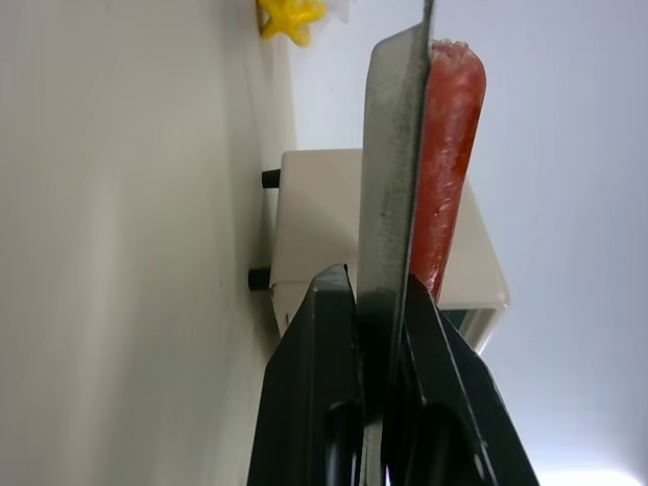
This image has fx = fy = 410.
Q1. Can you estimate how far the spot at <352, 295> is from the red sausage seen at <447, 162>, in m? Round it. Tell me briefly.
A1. Looks like 0.03 metres.

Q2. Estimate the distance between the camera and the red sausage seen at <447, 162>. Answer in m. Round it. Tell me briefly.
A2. Approximately 0.08 metres.

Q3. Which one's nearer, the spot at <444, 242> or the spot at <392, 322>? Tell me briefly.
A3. The spot at <392, 322> is closest.

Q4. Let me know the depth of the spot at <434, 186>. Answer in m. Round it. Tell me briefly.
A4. It's roughly 0.08 metres from the lens.

